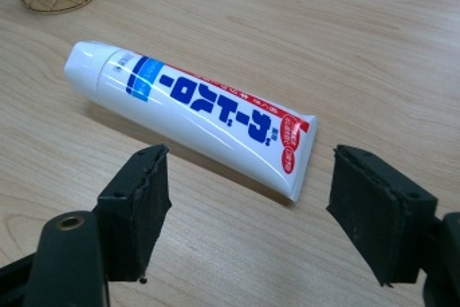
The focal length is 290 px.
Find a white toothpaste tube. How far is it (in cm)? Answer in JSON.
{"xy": [251, 134], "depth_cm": 16.1}
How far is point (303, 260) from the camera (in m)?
0.144
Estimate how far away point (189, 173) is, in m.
0.171
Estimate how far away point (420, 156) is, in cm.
18.0
